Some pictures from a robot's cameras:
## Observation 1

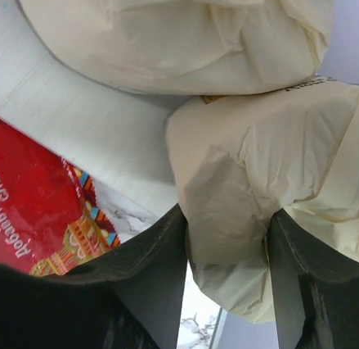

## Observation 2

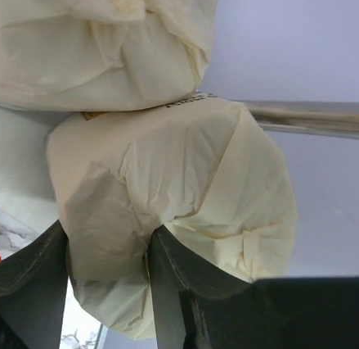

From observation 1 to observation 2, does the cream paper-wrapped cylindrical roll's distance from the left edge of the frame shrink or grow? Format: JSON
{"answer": "shrink"}

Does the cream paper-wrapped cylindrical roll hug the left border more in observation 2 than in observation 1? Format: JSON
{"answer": "yes"}

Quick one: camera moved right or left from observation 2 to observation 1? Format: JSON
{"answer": "left"}

